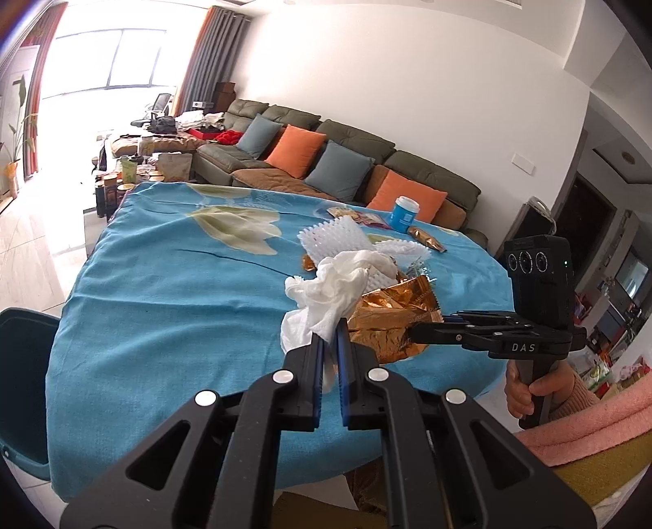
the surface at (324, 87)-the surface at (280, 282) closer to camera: surface at (280, 282)
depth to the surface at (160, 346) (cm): 16
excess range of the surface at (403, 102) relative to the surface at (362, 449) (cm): 150
